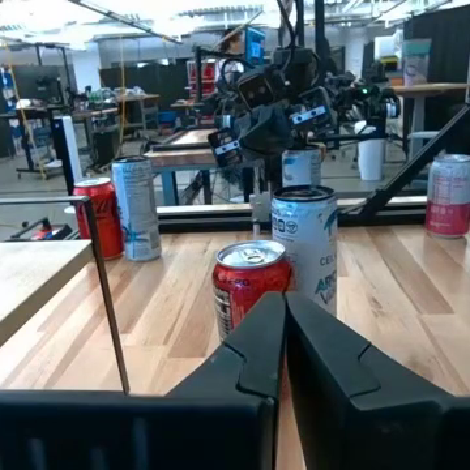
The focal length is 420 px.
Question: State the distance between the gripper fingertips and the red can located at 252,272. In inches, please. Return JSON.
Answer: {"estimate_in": 7.6}

